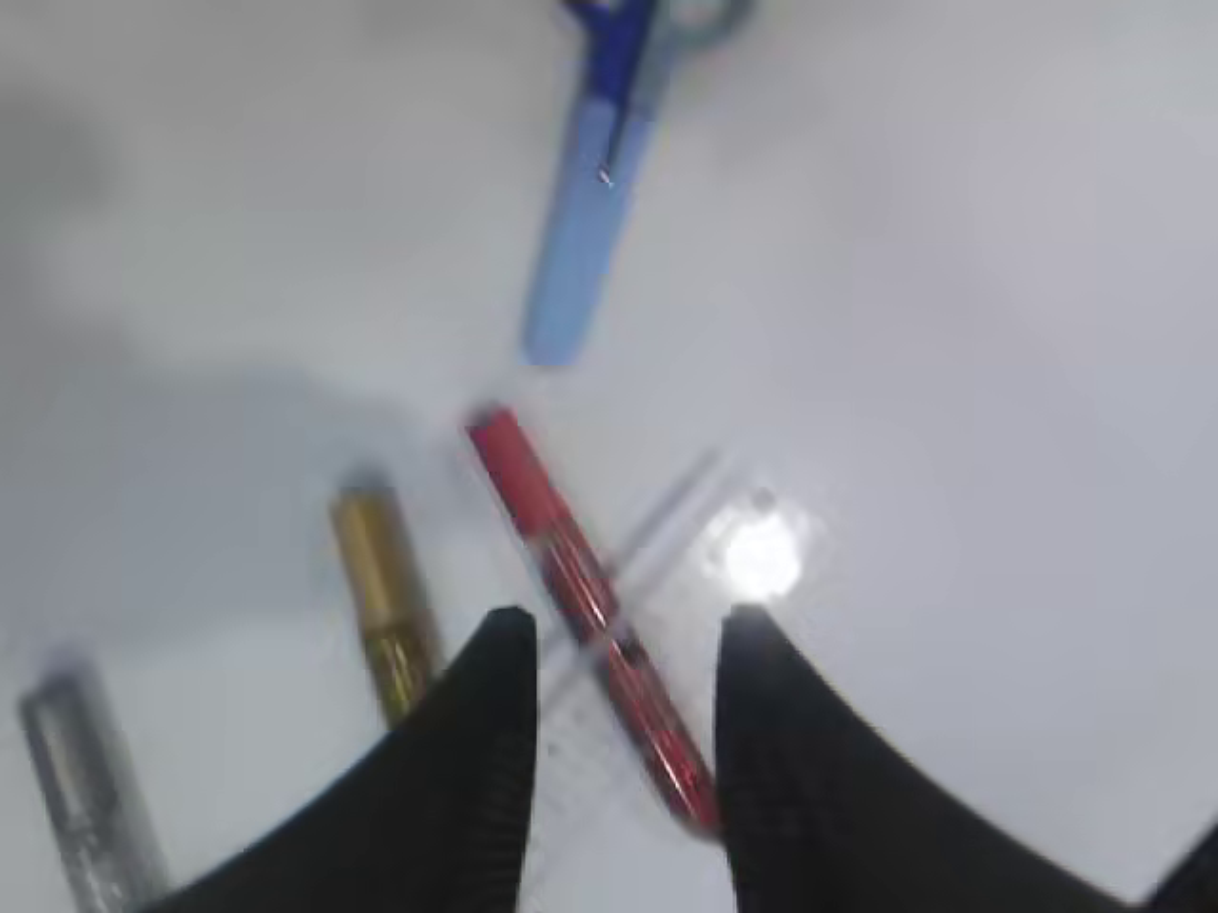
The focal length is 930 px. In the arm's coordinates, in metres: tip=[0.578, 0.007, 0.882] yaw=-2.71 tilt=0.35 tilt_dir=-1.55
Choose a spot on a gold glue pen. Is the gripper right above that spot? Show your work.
Gold glue pen: at (373, 543)
Going straight down, the gripper lands at: (556, 532)
Error right in the picture: about -0.044 m
Error up in the picture: about -0.002 m
Picture right, in the arm's axes = (cos(yaw), sin(yaw)) = (cos(-2.71), sin(-2.71)) = (-0.908, -0.418)
Picture up, in the arm's axes = (-sin(yaw), cos(yaw)) = (0.418, -0.908)
Move = error right * picture right + error up * picture up = -0.044 * (-0.908, -0.418) + (-0.002) * (0.418, -0.908) = (0.039, 0.020) m
New position = tip + move = (0.578, 0.007) + (0.039, 0.020) = (0.617, 0.027) m
Distance to move = sqrt(0.039^2 + 0.020^2) = 0.044 m
Lined up (within 0.02 m)? 0.044 >= 0.02, so no
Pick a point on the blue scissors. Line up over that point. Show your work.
Blue scissors: at (640, 38)
Going straight down, the gripper lands at: (556, 532)
Error right in the picture: about 0.021 m
Error up in the picture: about 0.121 m
Picture right, in the arm's axes = (cos(yaw), sin(yaw)) = (cos(-2.71), sin(-2.71)) = (-0.908, -0.418)
Picture up, in the arm's axes = (-sin(yaw), cos(yaw)) = (0.418, -0.908)
Move = error right * picture right + error up * picture up = 0.021 * (-0.908, -0.418) + 0.121 * (0.418, -0.908) = (0.032, -0.119) m
New position = tip + move = (0.578, 0.007) + (0.032, -0.119) = (0.610, -0.112) m
Distance to move = sqrt(0.032^2 + (-0.119)^2) = 0.123 m
Already lined up (within 0.02 m)? 0.123 >= 0.02, so no
